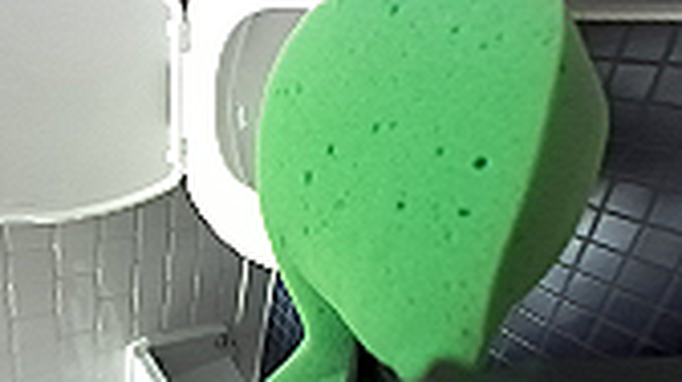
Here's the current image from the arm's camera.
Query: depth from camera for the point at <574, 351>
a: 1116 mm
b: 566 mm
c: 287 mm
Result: b: 566 mm
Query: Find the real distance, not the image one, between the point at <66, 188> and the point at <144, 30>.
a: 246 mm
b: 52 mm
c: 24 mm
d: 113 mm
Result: a: 246 mm
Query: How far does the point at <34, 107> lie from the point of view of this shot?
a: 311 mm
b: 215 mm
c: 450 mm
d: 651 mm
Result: c: 450 mm
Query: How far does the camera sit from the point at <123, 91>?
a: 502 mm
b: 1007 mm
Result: a: 502 mm
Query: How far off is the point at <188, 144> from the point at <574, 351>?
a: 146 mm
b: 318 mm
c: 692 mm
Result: c: 692 mm
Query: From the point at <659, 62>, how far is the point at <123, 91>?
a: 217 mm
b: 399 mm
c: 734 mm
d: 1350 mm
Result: c: 734 mm
